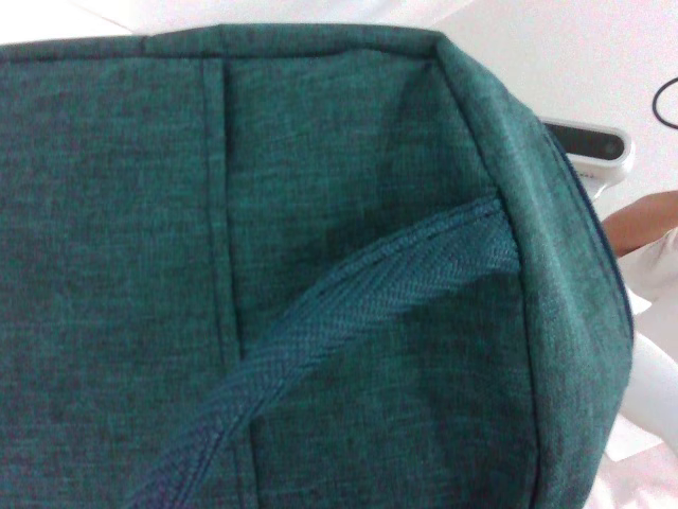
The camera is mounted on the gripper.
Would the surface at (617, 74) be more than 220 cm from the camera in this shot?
no
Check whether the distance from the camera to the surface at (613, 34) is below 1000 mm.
no
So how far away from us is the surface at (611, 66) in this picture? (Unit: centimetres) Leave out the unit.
145.7
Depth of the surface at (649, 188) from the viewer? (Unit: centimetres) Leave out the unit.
149.6
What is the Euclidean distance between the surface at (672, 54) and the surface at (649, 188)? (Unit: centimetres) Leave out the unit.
29.5
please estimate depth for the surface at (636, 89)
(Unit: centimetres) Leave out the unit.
146.0
